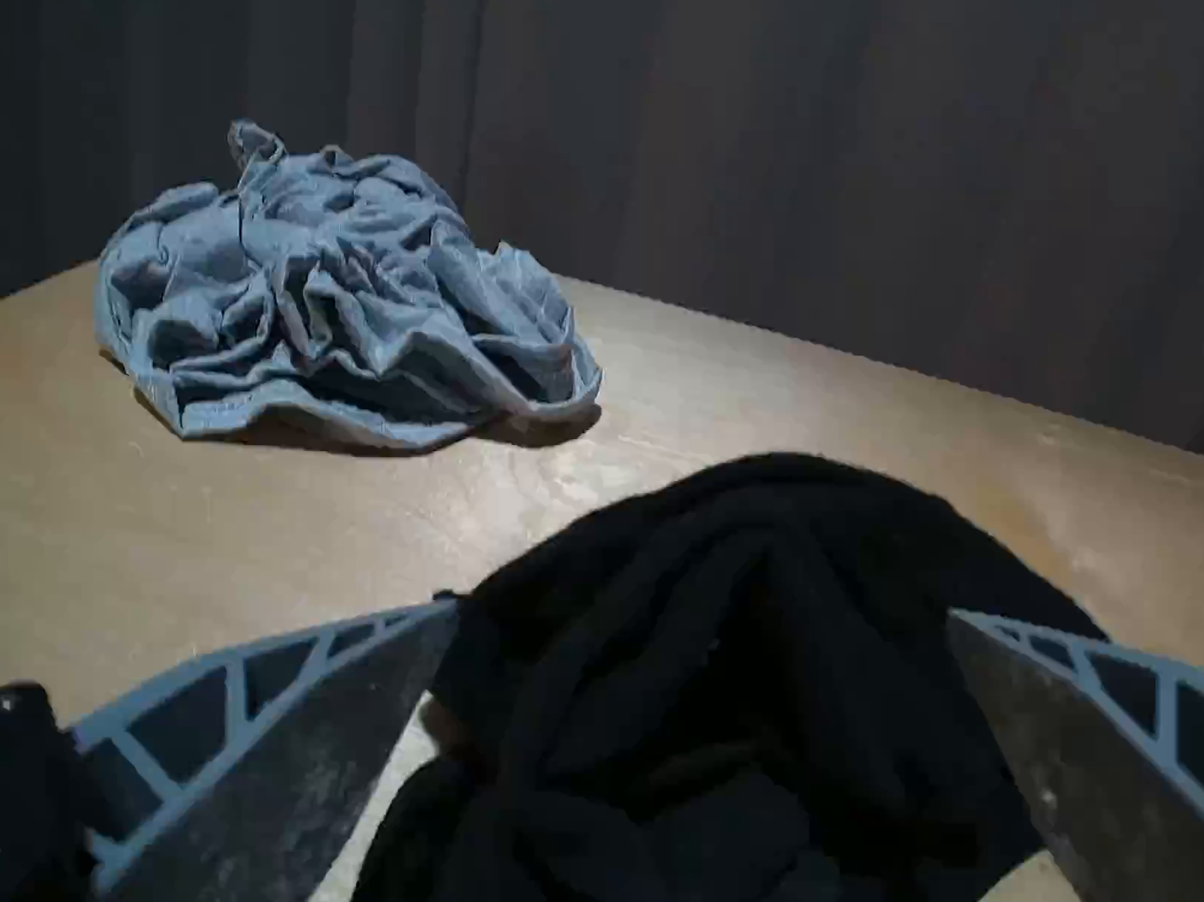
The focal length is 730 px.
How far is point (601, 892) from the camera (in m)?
0.109
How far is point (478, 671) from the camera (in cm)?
13.7
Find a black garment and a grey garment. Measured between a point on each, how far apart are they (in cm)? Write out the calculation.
Black garment: pixel (730, 798), depth ~ 13.9 cm
Grey garment: pixel (326, 289), depth ~ 22.8 cm
Difference across the image ~ 17.3 cm
Depth difference = 22.8 - 13.9 = 8.9 cm
Distance = sqrt(difference across the image**2 + depth difference**2) = sqrt(17.3**2 + 8.9**2) = 19.5 cm
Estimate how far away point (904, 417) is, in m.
0.359
